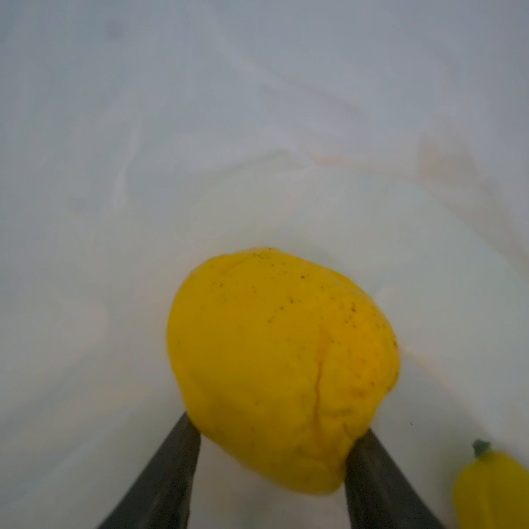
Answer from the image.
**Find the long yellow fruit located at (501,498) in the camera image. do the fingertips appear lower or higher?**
higher

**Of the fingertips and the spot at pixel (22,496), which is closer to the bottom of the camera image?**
the spot at pixel (22,496)

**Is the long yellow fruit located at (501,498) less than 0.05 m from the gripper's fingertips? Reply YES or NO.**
NO

